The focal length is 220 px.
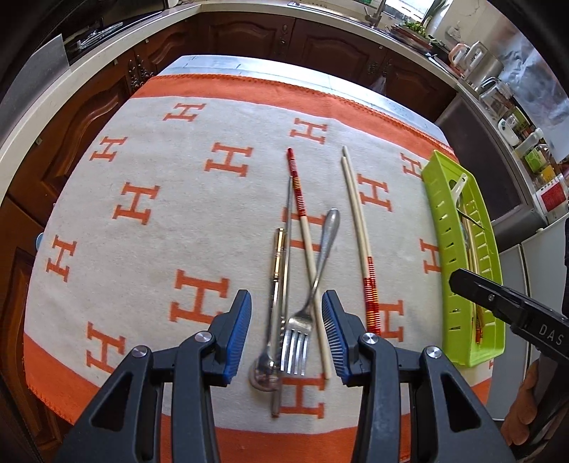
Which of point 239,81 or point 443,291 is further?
point 239,81

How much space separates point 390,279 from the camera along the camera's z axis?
205 mm

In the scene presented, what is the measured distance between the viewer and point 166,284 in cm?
16.2

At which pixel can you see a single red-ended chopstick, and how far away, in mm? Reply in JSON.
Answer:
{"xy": [308, 245], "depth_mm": 196}

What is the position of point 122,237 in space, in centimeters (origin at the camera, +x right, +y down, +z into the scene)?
(-15.1, -0.4, 16.6)

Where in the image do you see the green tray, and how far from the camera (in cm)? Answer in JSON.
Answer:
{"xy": [443, 249], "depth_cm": 22.6}

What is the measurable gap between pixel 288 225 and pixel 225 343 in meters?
0.139

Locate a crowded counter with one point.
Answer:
[498, 82]

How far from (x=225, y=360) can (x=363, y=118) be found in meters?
0.378

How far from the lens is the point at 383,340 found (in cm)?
7.5

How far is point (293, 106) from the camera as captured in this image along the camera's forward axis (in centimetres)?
27.9

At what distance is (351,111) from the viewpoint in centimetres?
30.6

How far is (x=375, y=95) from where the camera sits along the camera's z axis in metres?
0.371

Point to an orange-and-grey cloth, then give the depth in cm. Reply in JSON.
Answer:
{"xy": [160, 221], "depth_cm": 18.0}

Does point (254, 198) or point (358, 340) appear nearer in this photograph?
point (358, 340)

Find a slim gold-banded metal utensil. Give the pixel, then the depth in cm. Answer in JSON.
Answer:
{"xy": [276, 285], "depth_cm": 17.9}

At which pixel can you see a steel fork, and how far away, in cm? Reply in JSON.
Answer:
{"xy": [297, 338], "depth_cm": 16.7}

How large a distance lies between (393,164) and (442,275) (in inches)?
6.65

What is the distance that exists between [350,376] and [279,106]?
32.1cm

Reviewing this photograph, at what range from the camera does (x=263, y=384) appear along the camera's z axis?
0.146m

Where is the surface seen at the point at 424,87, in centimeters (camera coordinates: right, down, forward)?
(61.1, -66.8, 61.6)

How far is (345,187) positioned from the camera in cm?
23.6

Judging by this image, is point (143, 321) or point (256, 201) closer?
point (143, 321)
